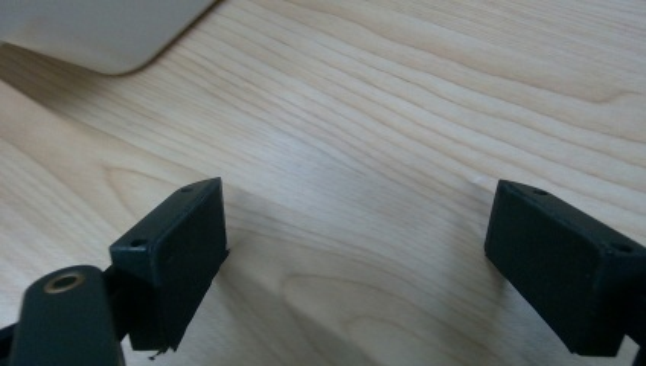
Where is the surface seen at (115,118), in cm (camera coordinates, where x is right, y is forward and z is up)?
(-8.1, 12.9, 2.5)

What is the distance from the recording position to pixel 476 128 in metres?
0.121

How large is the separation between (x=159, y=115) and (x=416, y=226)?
4.13 inches

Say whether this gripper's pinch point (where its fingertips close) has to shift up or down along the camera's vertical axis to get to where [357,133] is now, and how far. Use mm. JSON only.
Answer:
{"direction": "up", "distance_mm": 25}

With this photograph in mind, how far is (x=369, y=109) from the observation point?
12.7 cm

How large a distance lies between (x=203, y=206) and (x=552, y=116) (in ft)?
0.414

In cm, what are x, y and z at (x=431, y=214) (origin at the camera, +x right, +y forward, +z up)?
(3.5, 10.6, -1.0)

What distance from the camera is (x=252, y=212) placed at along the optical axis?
10.9 centimetres

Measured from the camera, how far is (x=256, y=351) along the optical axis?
0.292 ft

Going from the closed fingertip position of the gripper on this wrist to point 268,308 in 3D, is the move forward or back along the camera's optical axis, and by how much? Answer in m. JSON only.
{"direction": "back", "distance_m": 0.018}

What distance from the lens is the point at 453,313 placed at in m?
0.092

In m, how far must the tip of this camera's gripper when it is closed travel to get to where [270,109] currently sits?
0.048

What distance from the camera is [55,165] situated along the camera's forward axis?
12.0 cm

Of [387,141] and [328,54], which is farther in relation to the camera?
[328,54]

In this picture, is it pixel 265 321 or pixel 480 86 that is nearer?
pixel 265 321

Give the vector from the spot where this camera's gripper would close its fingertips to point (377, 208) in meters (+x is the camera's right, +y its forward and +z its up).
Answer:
(0.009, -0.005, -0.002)

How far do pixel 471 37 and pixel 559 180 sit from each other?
0.073m

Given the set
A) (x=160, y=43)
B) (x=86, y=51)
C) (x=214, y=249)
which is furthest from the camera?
(x=160, y=43)

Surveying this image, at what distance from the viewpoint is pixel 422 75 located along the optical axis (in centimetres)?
13.5

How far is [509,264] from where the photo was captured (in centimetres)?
8.1

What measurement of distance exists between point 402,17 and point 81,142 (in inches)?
5.70

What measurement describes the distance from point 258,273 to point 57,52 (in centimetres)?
10.3

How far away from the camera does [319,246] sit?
0.102m

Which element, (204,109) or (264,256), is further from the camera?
(204,109)

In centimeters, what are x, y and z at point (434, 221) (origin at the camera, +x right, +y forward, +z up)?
(3.6, 10.5, -1.2)

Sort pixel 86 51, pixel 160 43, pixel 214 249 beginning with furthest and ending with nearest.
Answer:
1. pixel 160 43
2. pixel 86 51
3. pixel 214 249

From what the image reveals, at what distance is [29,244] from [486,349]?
0.141 meters
